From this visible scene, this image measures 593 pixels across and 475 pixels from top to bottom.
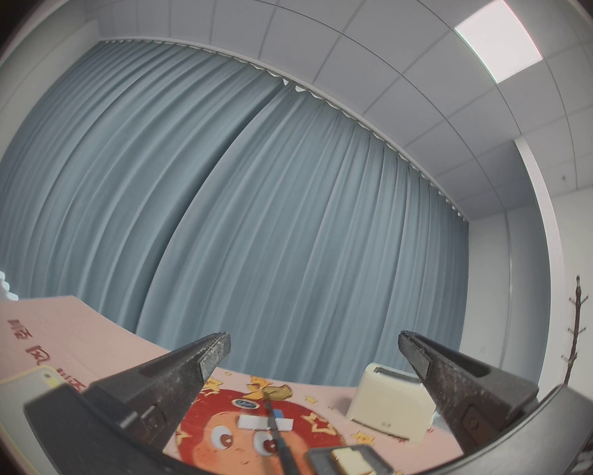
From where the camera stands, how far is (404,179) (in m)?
1.708

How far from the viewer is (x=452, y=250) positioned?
5.854ft

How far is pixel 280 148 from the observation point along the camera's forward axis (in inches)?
50.23

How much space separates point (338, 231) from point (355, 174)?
579 millimetres

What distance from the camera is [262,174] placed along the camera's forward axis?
118.5 centimetres

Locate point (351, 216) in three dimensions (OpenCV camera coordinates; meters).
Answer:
(0.422, -0.168, 1.346)

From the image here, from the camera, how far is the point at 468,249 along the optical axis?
1.996 metres

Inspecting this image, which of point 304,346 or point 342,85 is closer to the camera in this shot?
point 304,346

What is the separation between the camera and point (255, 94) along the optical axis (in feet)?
4.257

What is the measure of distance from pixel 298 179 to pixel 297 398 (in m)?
1.232

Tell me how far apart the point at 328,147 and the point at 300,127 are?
11.40 inches

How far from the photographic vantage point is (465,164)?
1453 mm

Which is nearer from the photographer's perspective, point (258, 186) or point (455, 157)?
point (258, 186)

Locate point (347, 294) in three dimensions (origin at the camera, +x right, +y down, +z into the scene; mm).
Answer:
(355, 402, 1202)

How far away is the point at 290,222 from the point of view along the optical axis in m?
1.169

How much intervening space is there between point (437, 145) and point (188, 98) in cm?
236.2

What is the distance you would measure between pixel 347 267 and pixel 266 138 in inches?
43.76

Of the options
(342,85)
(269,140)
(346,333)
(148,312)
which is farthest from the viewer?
(342,85)

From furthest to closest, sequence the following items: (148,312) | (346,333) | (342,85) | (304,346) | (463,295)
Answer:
1. (463,295)
2. (342,85)
3. (346,333)
4. (304,346)
5. (148,312)

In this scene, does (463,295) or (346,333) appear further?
(463,295)

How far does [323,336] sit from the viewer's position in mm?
1075

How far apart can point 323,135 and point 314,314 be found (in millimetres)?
1433

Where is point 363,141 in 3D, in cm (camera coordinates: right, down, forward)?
(65.8, -96.8, 162.0)
